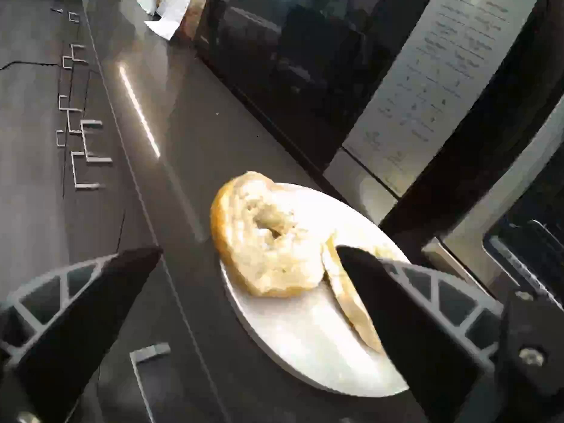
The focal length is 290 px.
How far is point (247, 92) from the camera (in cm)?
44.9
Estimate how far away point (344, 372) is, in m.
0.153
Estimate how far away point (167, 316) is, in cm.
18.3
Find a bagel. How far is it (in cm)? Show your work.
Position in the image: (269, 253)
Opposite edges: (231, 180), (295, 294)
Span in pixels = sqrt((295 - 231)**2 + (294 - 180)**2) = 131 px
Physical span ~ 8.5 cm
Distance from the camera = focal length * physical span / span in pixels = 290 * 8.5 / 131 = 18.8 cm
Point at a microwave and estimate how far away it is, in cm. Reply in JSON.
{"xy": [393, 40], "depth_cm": 26.4}
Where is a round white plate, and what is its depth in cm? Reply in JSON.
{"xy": [304, 332], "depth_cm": 17.0}
